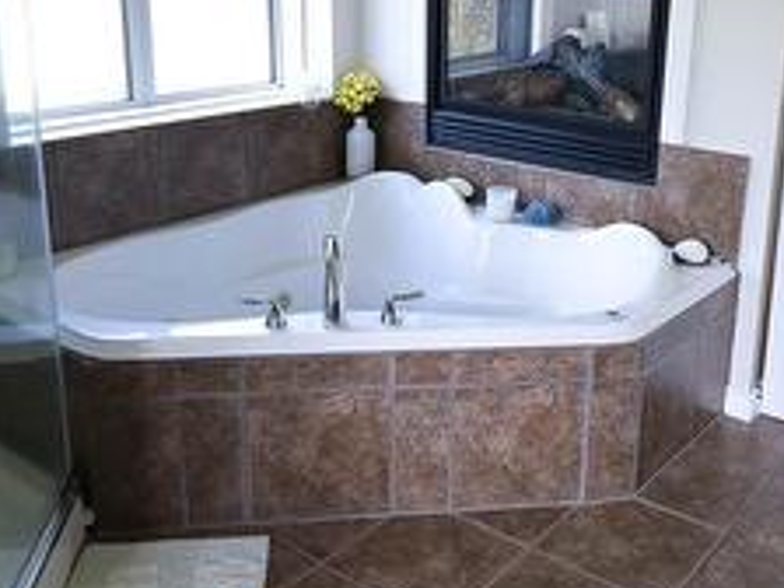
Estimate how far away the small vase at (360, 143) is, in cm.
354.9
